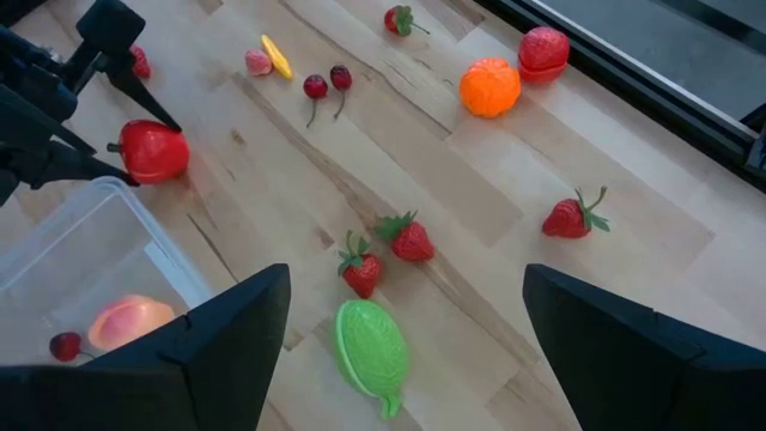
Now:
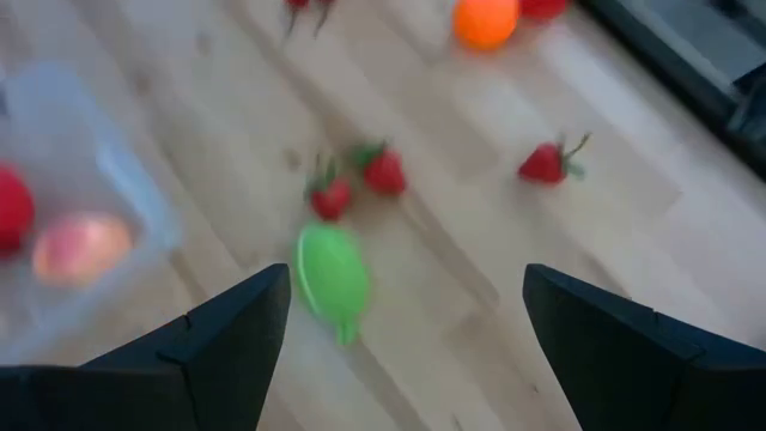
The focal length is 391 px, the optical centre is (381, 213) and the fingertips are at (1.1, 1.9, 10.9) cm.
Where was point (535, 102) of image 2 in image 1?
[549, 160]
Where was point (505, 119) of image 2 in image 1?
[522, 179]
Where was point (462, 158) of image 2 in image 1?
[485, 221]
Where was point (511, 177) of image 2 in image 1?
[535, 235]
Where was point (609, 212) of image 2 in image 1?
[641, 261]
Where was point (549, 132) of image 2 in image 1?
[568, 187]
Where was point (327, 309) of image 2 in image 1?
[369, 383]
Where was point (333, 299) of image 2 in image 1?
[374, 372]
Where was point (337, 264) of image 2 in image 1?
[375, 337]
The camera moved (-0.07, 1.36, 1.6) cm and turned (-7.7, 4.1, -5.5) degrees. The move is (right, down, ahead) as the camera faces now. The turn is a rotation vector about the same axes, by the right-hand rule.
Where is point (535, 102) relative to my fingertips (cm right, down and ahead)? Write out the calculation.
In image 1: (549, 160)
Lens distortion: small
Without the rotation = (549, 160) rotated by (7.7, -4.1, 5.5) degrees = (527, 123)
Parallax in y = 123 - 102 = 21 px
Pixels from centre = 123 - 213 = -90 px
Depth = (focal length * move down - pixels from centre * move ahead) / parallax = (391 * 1.36 - (-90) * 1.6) / 21 = (531.76 - (-144)) / 21 = 675.76 / 21 = 32.2 cm
Right of the camera = (x - centre x) * depth / focal length = (535 - 381) * 32.2 / 391 = 12.7 cm
Down from the camera = (y - centre y) * depth / focal length = (102 - 213) * 32.2 / 391 = -9.1 cm
Offset = (right, down, depth) - fingertips = (12.7, -9.1, 32.2) - (1.1, 1.9, 10.9) = (11.6, -11.0, 21.3) cm
Would closing now pinch that exact spot? no
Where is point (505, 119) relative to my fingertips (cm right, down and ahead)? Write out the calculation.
In image 1: (522, 179)
Lens distortion: small
Without the rotation = (522, 179) rotated by (7.7, -4.1, 5.5) degrees = (498, 139)
Parallax in y = 139 - 119 = 20 px
Pixels from centre = 139 - 213 = -74 px
Depth = (focal length * move down - pixels from centre * move ahead) / parallax = (391 * 1.36 - (-74) * 1.6) / 20 = (531.76 - (-118.4)) / 20 = 650.16 / 20 = 32.5 cm
Right of the camera = (x - centre x) * depth / focal length = (505 - 381) * 32.5 / 391 = 10.3 cm
Down from the camera = (y - centre y) * depth / focal length = (119 - 213) * 32.5 / 391 = -7.8 cm
Offset = (right, down, depth) - fingertips = (10.3, -7.8, 32.5) - (1.1, 1.9, 10.9) = (9.2, -9.7, 21.6) cm
Would closing now pinch that exact spot? no
